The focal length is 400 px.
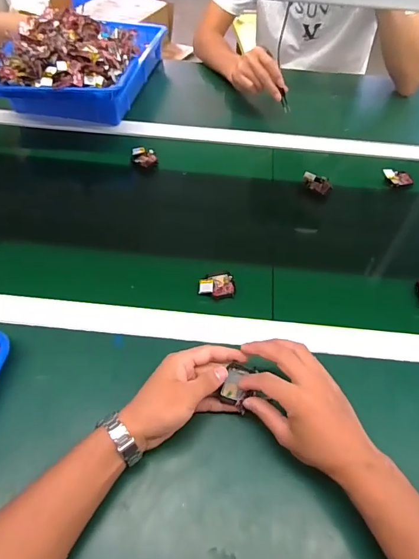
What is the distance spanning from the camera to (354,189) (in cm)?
101.5

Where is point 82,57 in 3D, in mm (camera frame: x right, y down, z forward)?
(-215, -375, 690)

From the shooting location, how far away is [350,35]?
0.94 metres

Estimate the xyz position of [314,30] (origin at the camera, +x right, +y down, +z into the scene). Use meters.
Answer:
(0.246, -0.581, 0.945)

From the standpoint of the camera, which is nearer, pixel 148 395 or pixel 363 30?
pixel 148 395

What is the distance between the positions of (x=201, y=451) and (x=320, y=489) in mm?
126

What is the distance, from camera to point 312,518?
0.39 metres

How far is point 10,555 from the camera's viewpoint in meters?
0.31

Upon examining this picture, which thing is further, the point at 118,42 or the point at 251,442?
the point at 118,42

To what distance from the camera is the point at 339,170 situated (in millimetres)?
1034

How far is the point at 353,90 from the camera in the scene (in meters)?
0.99

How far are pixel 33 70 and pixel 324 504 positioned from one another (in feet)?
2.49

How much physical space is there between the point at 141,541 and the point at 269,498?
13.0 cm

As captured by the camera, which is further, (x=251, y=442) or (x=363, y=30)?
(x=363, y=30)

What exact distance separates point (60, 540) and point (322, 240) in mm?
947

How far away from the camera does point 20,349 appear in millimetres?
471

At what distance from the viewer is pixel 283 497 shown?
39.7cm

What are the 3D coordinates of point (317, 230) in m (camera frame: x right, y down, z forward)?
(0.300, -0.134, 1.107)

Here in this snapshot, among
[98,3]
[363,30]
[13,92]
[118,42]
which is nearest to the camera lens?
[13,92]

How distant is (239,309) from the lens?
1.785 feet

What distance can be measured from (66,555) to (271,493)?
0.20 metres

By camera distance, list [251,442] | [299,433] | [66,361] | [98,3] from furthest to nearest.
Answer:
1. [98,3]
2. [66,361]
3. [251,442]
4. [299,433]

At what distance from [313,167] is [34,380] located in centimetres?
87.8
